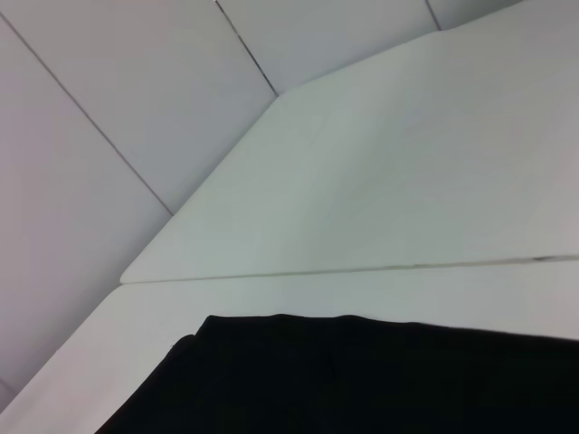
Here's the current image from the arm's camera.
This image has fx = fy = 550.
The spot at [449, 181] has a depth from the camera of 590 millimeters.
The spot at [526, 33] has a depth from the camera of 763 millimeters.
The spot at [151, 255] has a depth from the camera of 941 millimeters.
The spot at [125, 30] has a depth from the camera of 1028 millimeters.
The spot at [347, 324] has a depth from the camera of 495 millimeters.
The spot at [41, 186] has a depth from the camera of 914 millimeters.
